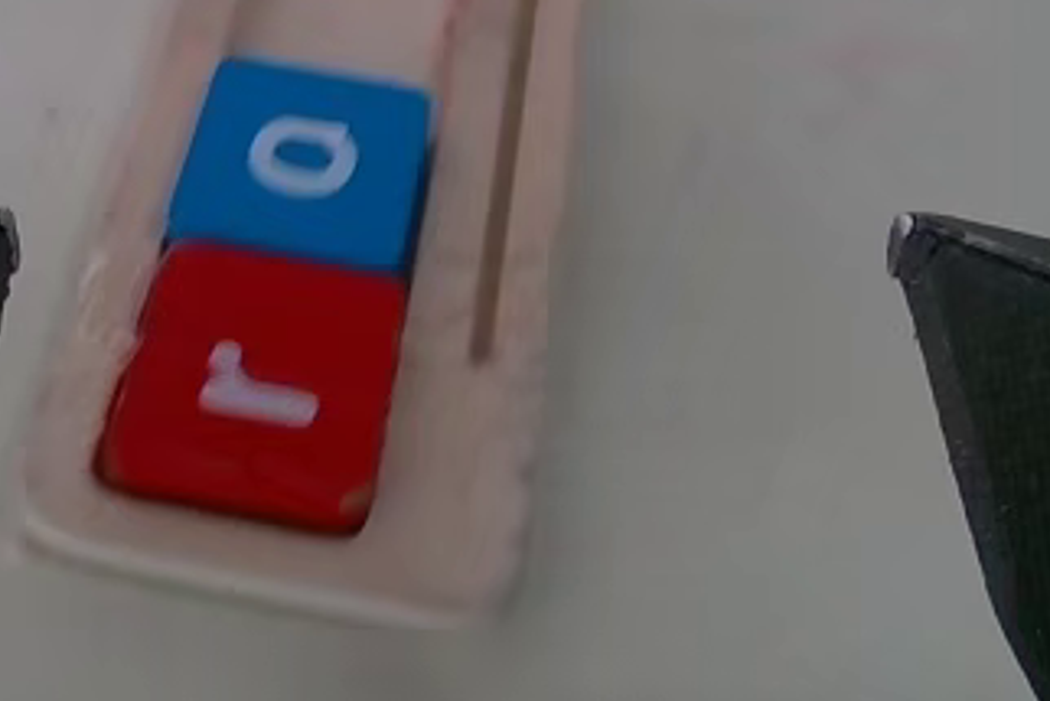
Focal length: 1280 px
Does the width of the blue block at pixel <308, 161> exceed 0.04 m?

No

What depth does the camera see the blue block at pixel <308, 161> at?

About 0.163 m

